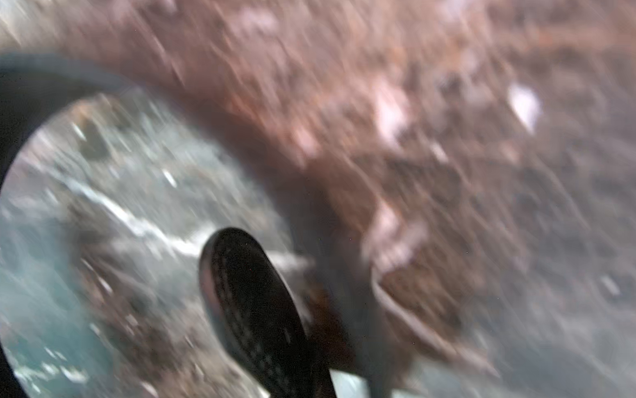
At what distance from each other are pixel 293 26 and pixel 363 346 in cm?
9.7

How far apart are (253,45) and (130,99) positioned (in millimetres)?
52

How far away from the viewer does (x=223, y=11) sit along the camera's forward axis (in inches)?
3.43

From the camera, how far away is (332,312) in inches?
3.69

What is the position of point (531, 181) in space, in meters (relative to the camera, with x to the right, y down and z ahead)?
(0.055, -0.004, 0.076)

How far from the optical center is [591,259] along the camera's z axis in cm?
7.5

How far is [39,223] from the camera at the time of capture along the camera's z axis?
0.125 meters

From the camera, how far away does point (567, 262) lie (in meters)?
0.076

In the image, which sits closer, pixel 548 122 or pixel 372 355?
pixel 548 122

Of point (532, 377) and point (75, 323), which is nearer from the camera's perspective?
point (532, 377)

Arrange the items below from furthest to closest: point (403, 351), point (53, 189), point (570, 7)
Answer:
point (53, 189)
point (403, 351)
point (570, 7)

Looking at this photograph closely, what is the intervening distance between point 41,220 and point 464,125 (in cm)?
18.1

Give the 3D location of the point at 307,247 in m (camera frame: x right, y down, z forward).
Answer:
(-0.004, 0.015, 0.092)

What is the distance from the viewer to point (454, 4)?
0.073 m

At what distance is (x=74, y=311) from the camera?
0.429 ft

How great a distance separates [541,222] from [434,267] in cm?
2.8

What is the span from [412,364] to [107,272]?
0.439 feet

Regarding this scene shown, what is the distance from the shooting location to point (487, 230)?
0.080 m

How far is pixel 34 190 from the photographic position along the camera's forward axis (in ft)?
0.400

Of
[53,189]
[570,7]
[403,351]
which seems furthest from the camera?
[53,189]

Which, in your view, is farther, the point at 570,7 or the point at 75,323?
the point at 75,323

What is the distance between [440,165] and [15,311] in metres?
0.230

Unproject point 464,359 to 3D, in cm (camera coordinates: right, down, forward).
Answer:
(4.6, 4.7, 8.7)
